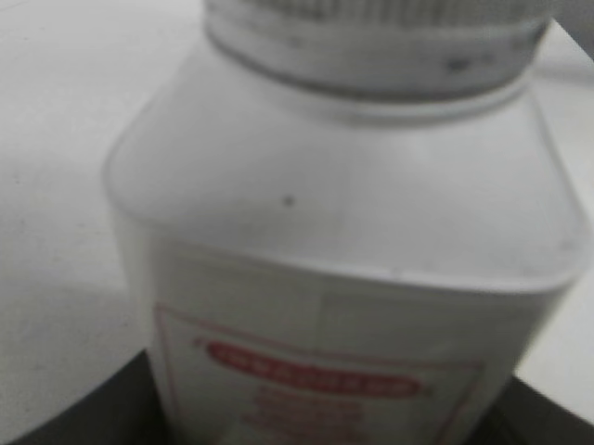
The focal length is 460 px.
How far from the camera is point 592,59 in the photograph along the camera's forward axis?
0.36 m

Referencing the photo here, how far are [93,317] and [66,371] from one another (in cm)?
1.8

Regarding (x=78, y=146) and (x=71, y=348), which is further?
(x=78, y=146)

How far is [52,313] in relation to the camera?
0.14m

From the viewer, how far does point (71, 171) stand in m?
0.20

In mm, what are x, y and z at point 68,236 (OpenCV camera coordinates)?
(-83, 11, 167)

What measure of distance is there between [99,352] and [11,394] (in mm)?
23

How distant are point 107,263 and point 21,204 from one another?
49mm

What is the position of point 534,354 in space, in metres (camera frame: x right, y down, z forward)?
(0.075, 0.047, 0.147)

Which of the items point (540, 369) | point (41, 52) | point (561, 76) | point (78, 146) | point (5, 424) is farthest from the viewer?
point (561, 76)

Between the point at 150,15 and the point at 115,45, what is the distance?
60 mm

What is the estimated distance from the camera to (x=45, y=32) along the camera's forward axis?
0.974ft

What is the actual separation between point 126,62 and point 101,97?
4.5cm

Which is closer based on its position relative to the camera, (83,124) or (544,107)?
(83,124)

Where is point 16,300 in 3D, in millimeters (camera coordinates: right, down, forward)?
(-88, 29, 145)

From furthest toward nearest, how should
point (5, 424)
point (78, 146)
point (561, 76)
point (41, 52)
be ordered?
point (561, 76)
point (41, 52)
point (78, 146)
point (5, 424)

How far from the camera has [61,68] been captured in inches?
10.38

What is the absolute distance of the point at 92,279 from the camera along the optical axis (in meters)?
0.15

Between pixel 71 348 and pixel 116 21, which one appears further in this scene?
pixel 116 21

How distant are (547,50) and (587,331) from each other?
0.913 ft

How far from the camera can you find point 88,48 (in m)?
0.29

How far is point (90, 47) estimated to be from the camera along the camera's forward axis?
11.31 inches

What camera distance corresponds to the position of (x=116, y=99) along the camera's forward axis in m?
0.24
